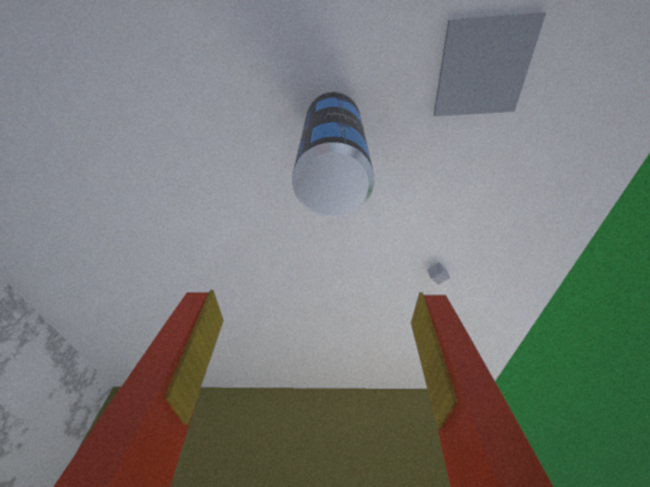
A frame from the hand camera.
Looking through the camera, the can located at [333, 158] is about 17.8 centimeters away.
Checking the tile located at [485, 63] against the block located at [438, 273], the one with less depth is the tile.
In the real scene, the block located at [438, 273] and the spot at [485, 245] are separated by 7.0 centimeters, point to point.
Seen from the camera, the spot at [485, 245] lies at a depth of 38.8 centimeters.
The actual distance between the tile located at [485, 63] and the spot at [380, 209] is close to 16.8 centimeters.
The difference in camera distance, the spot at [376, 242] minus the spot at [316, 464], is -15.4 centimeters.
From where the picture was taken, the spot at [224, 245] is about 39.8 centimeters away.
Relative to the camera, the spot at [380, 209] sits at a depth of 35.7 centimeters.
